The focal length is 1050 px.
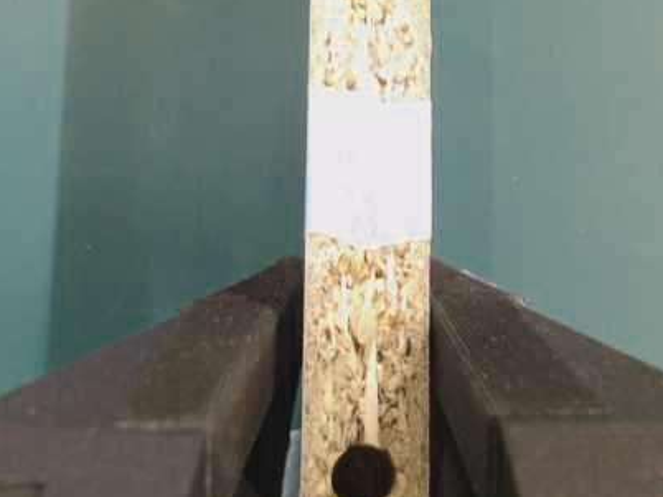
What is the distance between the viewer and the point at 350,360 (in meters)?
0.128

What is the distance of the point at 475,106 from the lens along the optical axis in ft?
0.614

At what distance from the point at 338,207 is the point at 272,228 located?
5.2cm

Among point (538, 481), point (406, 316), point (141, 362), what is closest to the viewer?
point (538, 481)

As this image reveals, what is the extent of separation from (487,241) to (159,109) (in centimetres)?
6.2

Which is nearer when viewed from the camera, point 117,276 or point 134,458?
point 134,458

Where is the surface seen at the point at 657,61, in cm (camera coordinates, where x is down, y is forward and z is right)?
(-3.4, 19.0, 5.9)

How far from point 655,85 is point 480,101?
0.032 m

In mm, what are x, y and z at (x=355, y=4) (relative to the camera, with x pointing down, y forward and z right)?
(-32, 137, 3)

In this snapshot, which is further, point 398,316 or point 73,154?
point 73,154

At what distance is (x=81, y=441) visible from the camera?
83 mm

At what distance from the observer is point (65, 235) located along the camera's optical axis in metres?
0.180

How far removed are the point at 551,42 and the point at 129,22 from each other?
7.6 cm

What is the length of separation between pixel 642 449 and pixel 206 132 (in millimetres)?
117

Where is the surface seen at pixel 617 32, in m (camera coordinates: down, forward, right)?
(-0.039, 0.190, 0.052)

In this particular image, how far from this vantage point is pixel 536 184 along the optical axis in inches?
7.32

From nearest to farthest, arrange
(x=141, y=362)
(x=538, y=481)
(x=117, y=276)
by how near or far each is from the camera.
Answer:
(x=538, y=481)
(x=141, y=362)
(x=117, y=276)

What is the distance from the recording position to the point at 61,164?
0.182 metres

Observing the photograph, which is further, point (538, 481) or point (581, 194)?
point (581, 194)

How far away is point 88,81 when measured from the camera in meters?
0.184

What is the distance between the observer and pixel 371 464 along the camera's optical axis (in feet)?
0.419

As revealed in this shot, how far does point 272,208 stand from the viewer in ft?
0.599

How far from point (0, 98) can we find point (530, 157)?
3.68 inches
